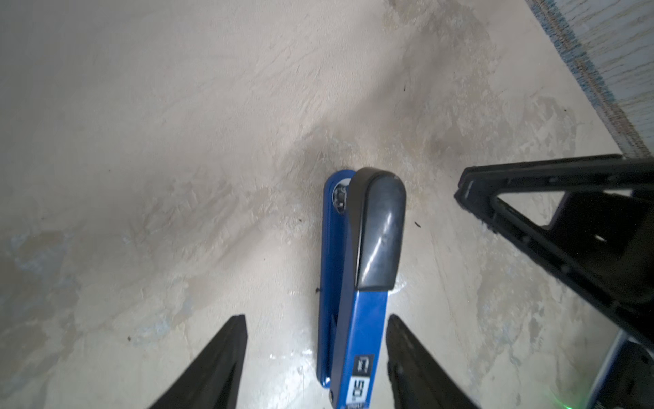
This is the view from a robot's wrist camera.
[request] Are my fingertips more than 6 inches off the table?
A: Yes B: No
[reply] B: No
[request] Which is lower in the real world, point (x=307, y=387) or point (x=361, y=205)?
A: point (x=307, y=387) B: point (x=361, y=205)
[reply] A: point (x=307, y=387)
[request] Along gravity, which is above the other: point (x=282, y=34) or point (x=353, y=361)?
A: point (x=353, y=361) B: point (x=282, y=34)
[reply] A: point (x=353, y=361)
